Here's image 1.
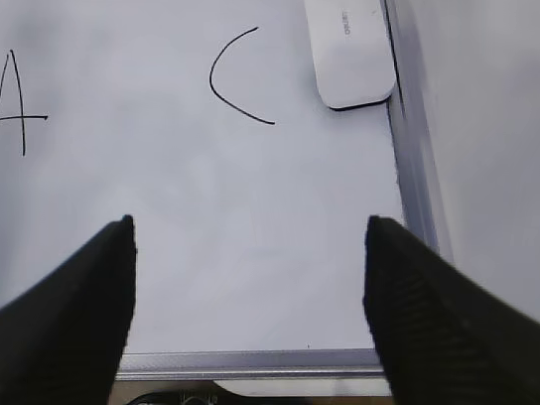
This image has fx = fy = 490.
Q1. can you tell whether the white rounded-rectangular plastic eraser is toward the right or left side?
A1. Right.

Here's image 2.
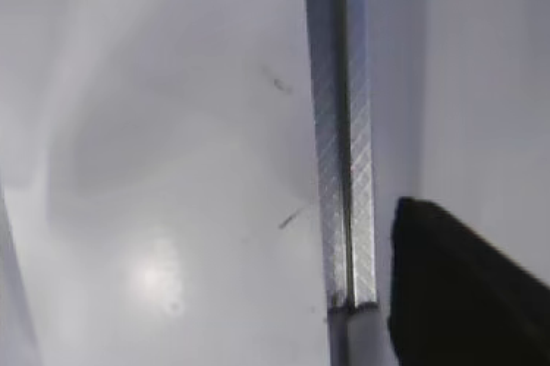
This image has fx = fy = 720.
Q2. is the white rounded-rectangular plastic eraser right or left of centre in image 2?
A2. Left.

